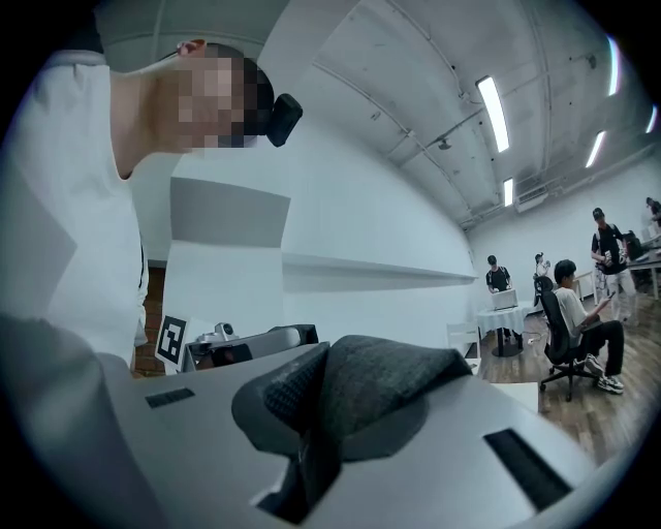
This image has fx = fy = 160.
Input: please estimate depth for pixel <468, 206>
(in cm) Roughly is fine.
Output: about 298 cm
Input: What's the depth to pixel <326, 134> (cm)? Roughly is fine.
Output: about 123 cm
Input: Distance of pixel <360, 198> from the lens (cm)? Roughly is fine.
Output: about 114 cm
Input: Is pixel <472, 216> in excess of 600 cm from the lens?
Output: no
